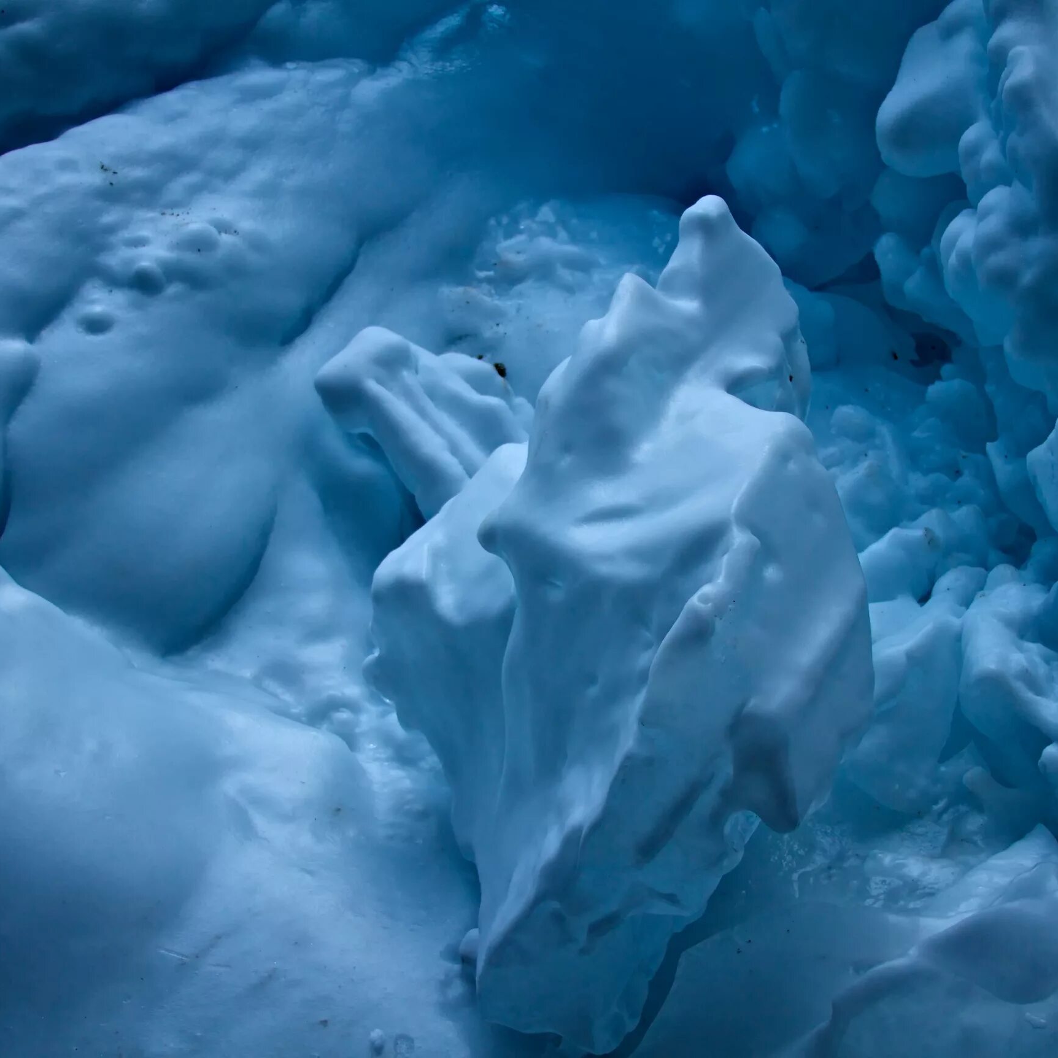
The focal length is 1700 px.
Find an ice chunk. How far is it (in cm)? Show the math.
Location: (633, 632)
Edge pixels: (544, 1027), (722, 205)
Size in pixels = √((722 - 544)² + (1027 - 205)²) = 841 px
Real size ≈ 57.0 cm
Distance from the camera = focal length × real size / size in pixels = 1700 × 57.0 / 841 = 115.2 cm
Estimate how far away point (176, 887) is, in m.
1.203
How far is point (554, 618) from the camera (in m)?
1.152
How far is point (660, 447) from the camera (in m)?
1.176
